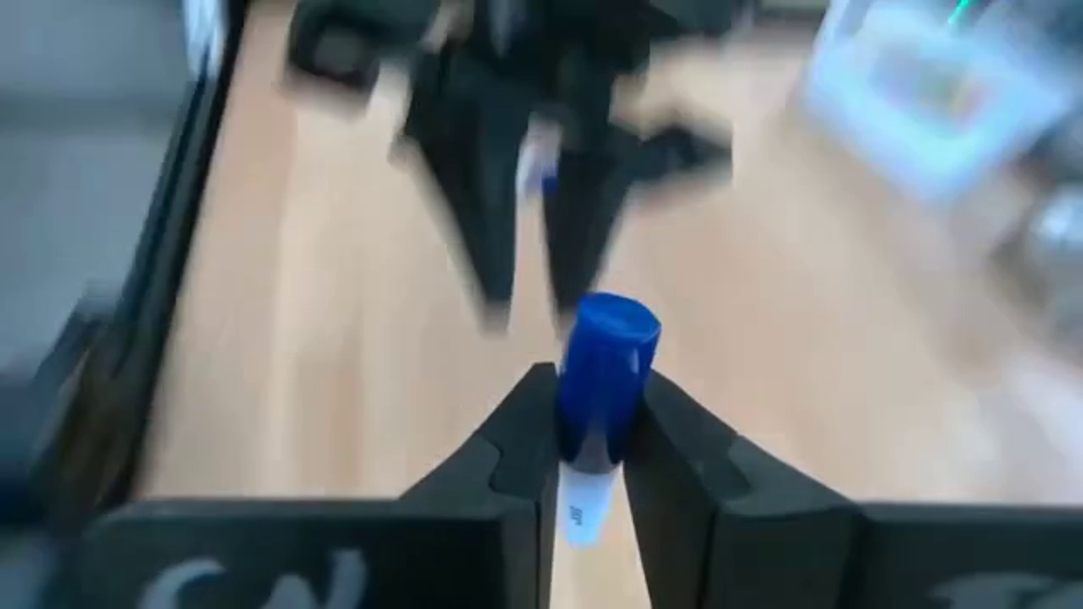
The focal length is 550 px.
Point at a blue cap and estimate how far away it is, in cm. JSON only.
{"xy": [618, 329], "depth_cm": 8.1}
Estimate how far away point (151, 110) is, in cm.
38.3
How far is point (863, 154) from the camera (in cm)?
50.6
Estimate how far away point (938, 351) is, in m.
0.38
